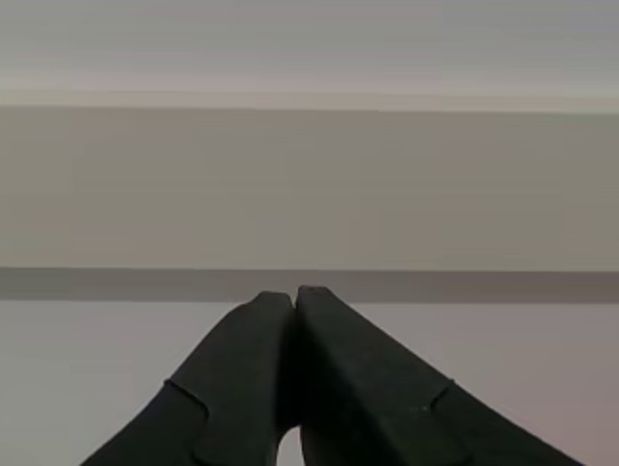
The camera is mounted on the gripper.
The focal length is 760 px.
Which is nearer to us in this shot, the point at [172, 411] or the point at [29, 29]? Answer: the point at [172, 411]
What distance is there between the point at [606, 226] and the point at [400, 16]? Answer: 151 mm
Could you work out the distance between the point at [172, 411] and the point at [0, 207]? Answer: 333 mm
